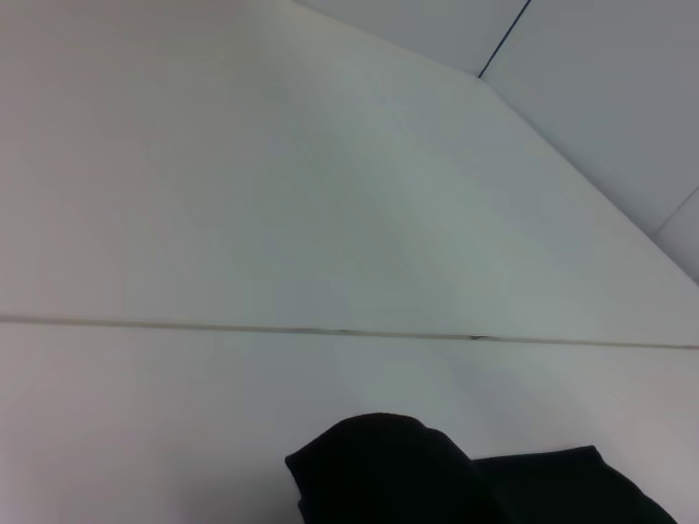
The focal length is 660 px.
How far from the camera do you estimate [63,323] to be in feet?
0.885

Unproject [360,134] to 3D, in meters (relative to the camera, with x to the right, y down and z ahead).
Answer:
(0.017, -0.117, 0.596)

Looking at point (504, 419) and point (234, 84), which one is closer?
point (504, 419)

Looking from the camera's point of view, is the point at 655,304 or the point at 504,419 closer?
the point at 504,419

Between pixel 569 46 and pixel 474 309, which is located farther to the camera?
pixel 569 46

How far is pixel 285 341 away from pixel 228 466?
8.4 centimetres

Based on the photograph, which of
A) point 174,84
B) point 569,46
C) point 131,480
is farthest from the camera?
point 569,46

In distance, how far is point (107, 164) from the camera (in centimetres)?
36.9

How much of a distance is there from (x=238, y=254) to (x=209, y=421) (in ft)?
0.389

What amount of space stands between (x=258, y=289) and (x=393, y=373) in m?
0.084

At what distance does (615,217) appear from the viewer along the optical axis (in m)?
0.798

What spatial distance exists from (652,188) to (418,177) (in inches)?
14.72

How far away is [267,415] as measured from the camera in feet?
0.939

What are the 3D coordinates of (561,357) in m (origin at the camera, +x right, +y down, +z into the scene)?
(0.152, 0.064, 0.464)

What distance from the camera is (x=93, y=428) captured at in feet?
0.791

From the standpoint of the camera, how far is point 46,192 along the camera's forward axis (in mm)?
326

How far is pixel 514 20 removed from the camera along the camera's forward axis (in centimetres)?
96.0

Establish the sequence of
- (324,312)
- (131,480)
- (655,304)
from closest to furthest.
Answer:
1. (131,480)
2. (324,312)
3. (655,304)

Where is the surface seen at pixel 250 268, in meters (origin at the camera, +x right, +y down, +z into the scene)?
(-0.050, 0.001, 0.361)

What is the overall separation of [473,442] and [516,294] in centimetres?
18.8

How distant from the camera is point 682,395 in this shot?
0.517 meters

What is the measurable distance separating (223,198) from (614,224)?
0.539 m

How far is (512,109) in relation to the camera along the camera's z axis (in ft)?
3.167
